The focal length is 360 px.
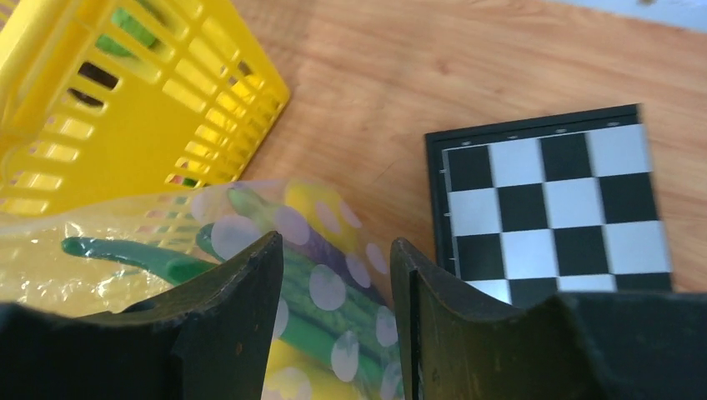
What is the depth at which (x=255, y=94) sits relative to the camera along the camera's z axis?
30.7cm

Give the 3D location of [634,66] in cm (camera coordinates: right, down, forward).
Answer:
(24.2, -11.2, 30.2)

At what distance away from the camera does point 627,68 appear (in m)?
0.30

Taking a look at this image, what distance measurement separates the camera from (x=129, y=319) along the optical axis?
0.202 ft

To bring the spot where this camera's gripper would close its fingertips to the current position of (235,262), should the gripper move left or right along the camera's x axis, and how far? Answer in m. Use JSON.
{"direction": "left", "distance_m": 0.029}

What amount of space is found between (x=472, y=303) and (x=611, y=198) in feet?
0.82

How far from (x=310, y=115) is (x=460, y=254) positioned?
202 millimetres

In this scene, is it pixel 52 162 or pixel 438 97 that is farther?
pixel 438 97

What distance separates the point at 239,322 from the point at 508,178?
0.25m

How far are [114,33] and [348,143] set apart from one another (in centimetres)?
22.0

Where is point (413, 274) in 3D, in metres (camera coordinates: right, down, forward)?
(0.017, 0.021, 0.099)

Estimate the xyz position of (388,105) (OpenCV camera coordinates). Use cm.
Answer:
(3.8, -9.1, 35.0)

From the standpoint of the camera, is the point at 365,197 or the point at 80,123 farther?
the point at 365,197

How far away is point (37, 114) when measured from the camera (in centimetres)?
15.5

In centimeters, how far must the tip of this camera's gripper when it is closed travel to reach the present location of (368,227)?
19.4

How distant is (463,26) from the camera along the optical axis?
34.1 cm

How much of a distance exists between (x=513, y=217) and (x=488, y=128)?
7.3 cm

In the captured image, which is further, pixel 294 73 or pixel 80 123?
pixel 294 73

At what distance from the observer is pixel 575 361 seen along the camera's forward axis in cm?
3.2

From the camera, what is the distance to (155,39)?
19.5 centimetres

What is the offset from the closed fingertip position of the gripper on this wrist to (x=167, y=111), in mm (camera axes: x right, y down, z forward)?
(-113, -75, 82)

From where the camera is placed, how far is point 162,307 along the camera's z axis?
0.249 ft

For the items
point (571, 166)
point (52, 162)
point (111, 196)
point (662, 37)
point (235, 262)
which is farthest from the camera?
point (662, 37)

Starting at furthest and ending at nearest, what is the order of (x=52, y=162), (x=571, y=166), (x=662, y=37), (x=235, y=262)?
(x=662, y=37) > (x=571, y=166) > (x=52, y=162) > (x=235, y=262)

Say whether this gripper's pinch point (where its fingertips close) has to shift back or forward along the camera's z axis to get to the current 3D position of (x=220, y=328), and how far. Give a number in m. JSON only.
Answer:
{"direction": "back", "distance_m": 0.072}

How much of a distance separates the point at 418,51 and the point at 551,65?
12.0cm

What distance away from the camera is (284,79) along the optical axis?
382 millimetres
